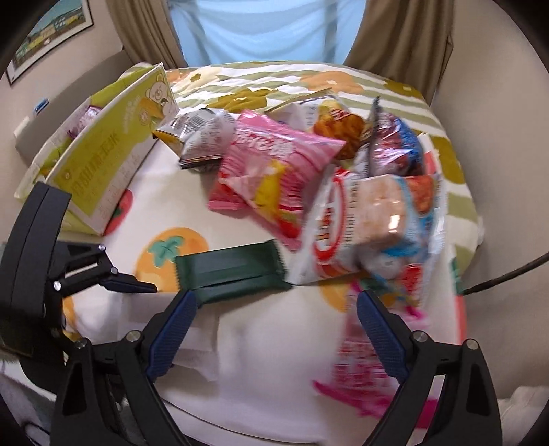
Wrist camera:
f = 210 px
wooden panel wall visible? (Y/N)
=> N
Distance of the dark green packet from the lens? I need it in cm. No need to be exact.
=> ~17 centimetres
